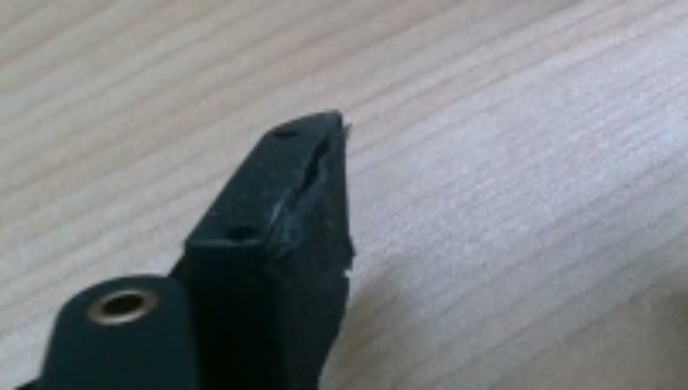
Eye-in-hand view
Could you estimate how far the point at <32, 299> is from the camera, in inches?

5 in

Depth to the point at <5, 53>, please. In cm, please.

15 cm

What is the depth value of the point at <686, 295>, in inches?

4 in

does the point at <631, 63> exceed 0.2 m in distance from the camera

No

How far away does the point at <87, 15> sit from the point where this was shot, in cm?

16 cm

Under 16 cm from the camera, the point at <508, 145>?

Yes

